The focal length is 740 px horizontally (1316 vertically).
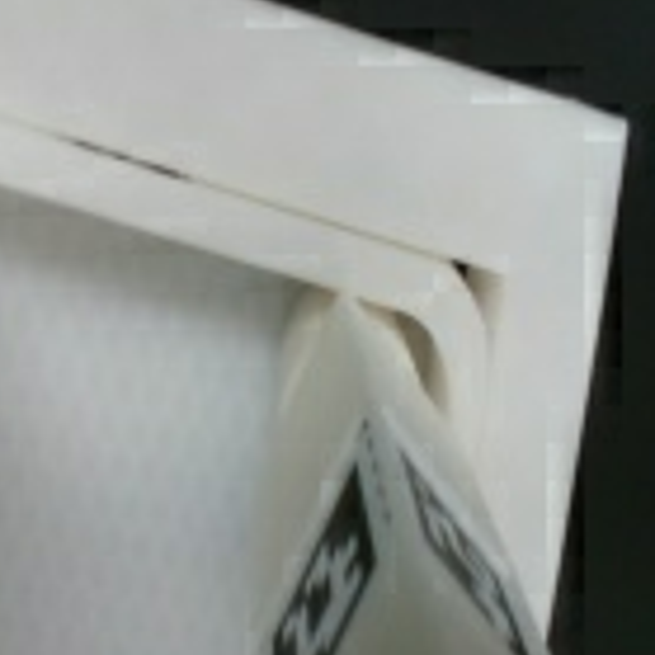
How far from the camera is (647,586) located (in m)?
0.191

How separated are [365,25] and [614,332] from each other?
7.3 cm

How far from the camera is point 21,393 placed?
0.571ft

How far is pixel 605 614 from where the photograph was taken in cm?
19.1

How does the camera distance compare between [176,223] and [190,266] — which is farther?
[190,266]

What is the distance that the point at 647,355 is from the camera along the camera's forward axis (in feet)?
0.598

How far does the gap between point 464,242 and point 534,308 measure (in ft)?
0.055

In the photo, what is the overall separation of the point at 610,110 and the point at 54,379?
13.4 centimetres

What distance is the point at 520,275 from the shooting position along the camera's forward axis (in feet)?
0.492

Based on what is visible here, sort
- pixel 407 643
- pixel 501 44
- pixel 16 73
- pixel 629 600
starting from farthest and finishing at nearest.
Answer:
pixel 629 600 → pixel 501 44 → pixel 16 73 → pixel 407 643

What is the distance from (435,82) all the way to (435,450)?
5.5 cm

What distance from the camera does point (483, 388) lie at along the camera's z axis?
152 millimetres

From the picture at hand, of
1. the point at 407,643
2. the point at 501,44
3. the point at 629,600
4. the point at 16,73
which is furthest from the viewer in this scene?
the point at 629,600

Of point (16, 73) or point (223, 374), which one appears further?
point (223, 374)

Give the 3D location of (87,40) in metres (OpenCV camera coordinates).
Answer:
(-0.044, -0.030, 0.140)

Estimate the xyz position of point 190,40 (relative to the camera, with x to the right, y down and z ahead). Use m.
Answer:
(-0.025, -0.030, 0.141)

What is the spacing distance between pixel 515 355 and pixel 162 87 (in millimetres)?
76

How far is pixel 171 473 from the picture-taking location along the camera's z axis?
0.179 metres

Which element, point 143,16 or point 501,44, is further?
point 501,44

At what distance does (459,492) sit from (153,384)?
0.310 ft

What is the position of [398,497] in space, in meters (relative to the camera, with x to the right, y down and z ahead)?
(0.008, 0.011, 0.082)

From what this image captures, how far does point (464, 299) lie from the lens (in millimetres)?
150

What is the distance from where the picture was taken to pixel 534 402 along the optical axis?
0.153 m
